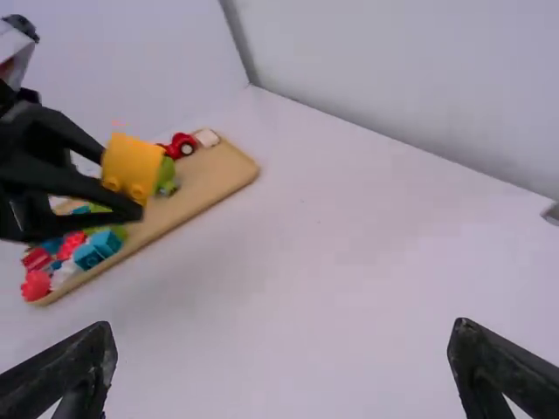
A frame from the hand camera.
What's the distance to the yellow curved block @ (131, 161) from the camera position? Approx. 210 millimetres
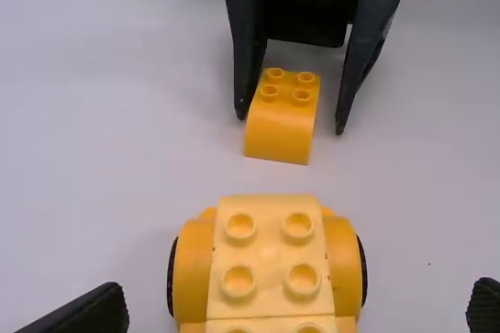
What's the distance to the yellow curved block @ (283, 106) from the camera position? Approx. 172 millimetres
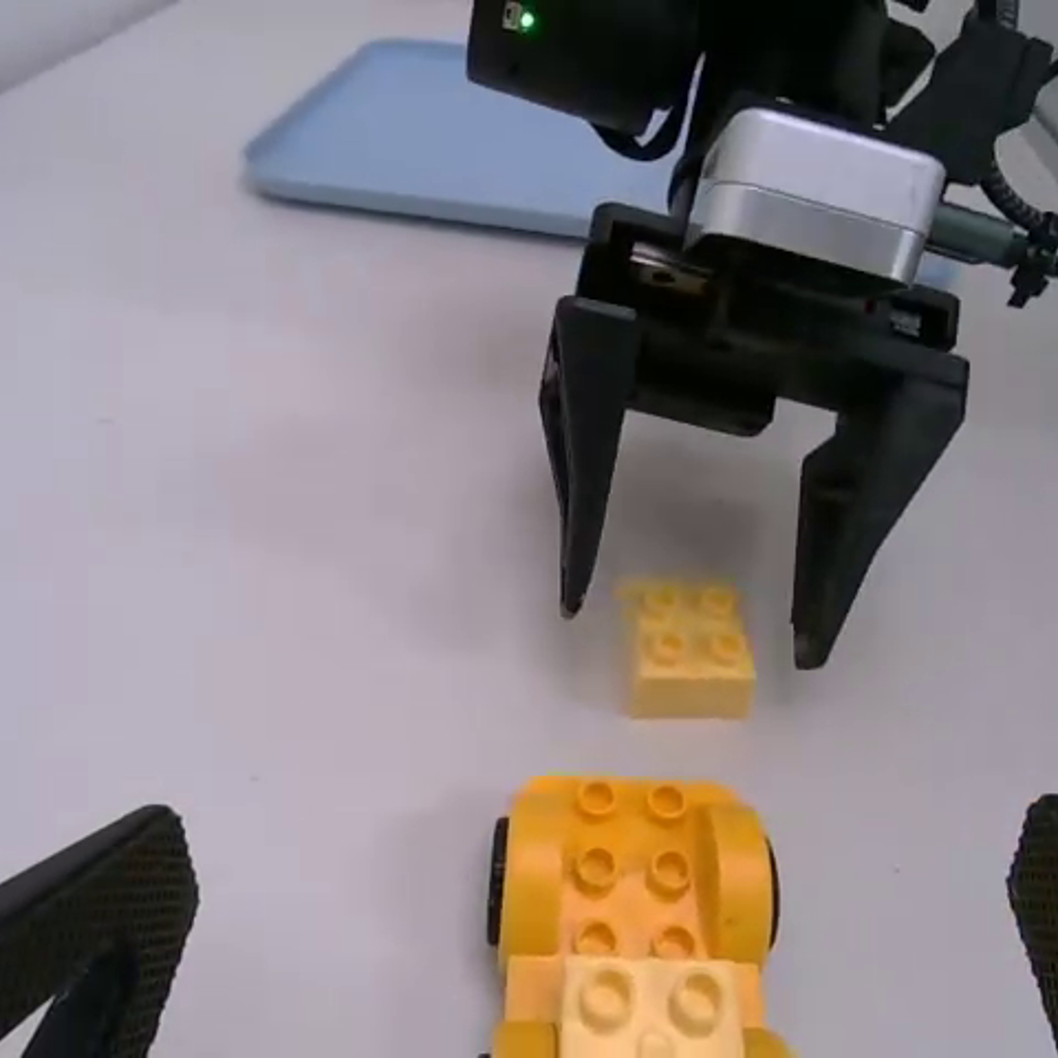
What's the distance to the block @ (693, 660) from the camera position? Approx. 234 millimetres
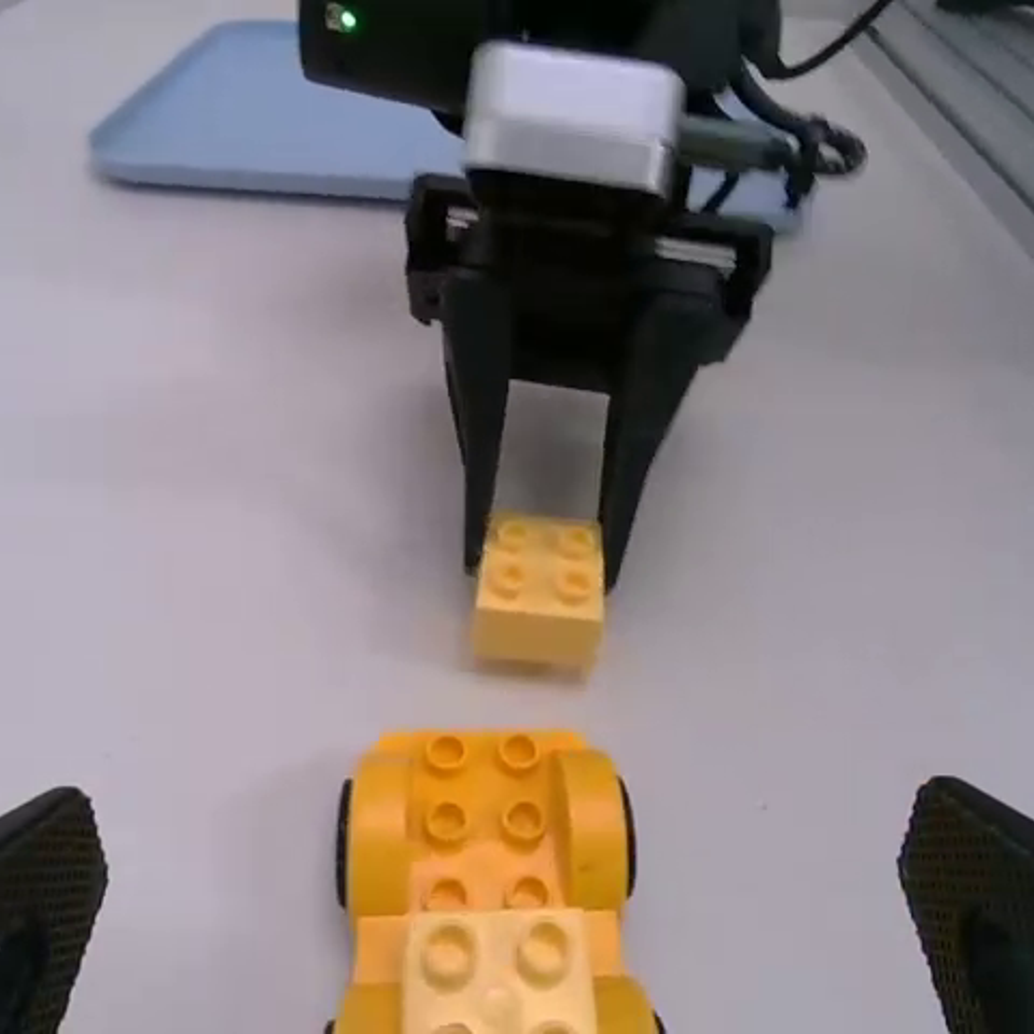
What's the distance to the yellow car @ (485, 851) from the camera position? Approx. 172 millimetres
